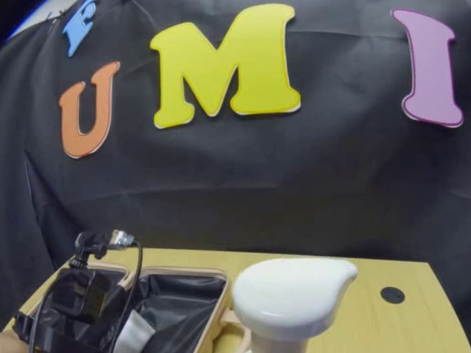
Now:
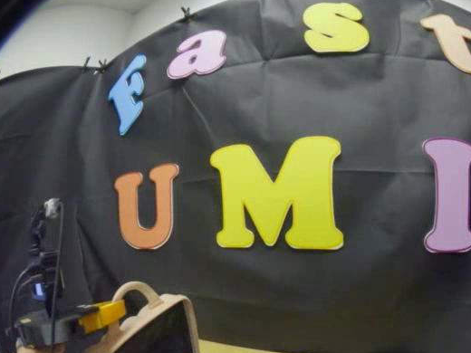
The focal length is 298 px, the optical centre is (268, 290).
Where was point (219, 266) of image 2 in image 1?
[158, 152]
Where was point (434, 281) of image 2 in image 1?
[416, 161]
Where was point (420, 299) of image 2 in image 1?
[399, 178]
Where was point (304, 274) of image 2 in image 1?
[256, 145]
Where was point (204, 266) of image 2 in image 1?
[142, 157]
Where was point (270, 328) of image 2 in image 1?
[221, 218]
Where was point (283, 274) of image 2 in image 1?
[231, 148]
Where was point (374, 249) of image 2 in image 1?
[340, 111]
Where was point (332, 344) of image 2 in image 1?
[295, 234]
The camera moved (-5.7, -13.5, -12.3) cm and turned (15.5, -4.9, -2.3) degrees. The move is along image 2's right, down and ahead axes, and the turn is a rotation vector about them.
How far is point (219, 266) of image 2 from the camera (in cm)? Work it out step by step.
In image 1: (158, 152)
Lens distortion: too large to triangulate
Estimated depth ~ 86.9 cm
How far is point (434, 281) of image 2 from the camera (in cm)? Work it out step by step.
In image 1: (416, 161)
Lens distortion: too large to triangulate
Estimated depth ~ 68.8 cm
